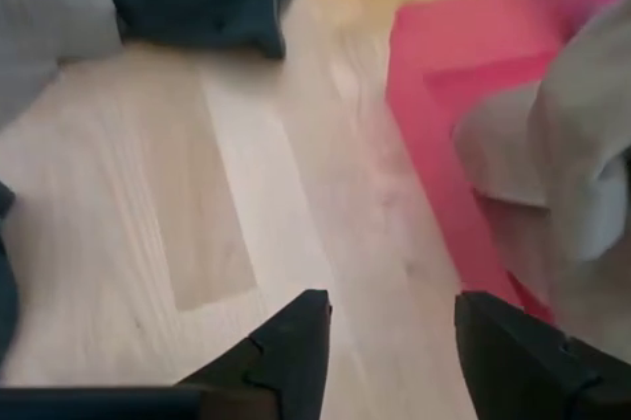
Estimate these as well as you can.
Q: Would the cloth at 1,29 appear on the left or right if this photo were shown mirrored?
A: right
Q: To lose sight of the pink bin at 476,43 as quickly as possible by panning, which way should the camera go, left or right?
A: left
